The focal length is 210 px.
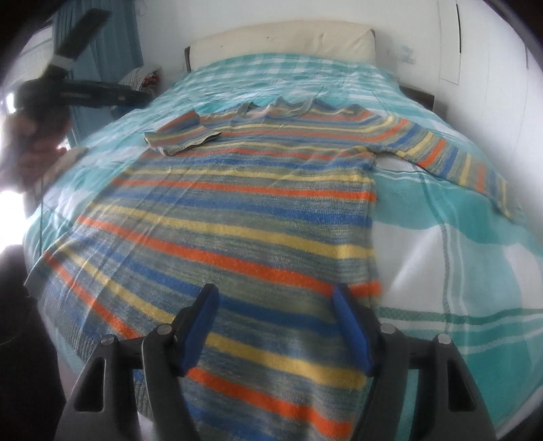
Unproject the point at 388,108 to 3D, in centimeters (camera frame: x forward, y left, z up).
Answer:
(37.4, -27.8, 28.5)

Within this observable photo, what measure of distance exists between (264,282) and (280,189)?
0.297 ft

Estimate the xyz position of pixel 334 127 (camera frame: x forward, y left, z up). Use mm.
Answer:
(294, -101, 162)

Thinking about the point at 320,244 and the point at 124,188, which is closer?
the point at 320,244

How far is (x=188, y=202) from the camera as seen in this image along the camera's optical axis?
189 millimetres

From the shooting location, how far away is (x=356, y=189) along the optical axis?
173mm

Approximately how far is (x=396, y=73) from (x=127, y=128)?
1.948 metres

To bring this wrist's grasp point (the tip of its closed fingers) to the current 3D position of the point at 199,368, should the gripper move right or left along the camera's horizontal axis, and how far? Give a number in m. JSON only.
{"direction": "left", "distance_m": 0.042}

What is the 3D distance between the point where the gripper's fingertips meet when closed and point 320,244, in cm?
4.3

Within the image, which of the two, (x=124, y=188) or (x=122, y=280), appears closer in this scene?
(x=122, y=280)

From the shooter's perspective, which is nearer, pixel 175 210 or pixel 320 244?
pixel 320 244

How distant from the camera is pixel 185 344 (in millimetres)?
65

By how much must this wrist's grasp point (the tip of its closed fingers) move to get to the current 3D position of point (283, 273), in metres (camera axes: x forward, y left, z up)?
(0.001, -0.007, 0.008)

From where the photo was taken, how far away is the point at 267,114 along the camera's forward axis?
349 mm

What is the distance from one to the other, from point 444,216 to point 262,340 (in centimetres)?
18.1

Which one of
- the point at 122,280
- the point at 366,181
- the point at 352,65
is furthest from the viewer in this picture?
the point at 352,65

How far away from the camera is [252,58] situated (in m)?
1.179

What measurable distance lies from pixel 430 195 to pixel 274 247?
0.165 m

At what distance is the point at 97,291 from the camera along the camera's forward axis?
4.99 inches

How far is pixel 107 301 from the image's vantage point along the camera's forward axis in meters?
0.122

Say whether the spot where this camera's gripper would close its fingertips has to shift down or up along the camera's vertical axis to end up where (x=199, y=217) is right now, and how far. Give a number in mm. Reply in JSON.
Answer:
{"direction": "up", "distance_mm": 46}

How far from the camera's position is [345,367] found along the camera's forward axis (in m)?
0.086

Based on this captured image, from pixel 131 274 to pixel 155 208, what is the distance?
0.259 feet

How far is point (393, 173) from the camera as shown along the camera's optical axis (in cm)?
19.5

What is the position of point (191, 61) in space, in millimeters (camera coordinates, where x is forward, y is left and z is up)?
(1418, 774, 1626)

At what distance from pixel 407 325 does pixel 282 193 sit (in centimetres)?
14.3

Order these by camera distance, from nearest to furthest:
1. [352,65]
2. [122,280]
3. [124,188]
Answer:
[122,280] → [124,188] → [352,65]
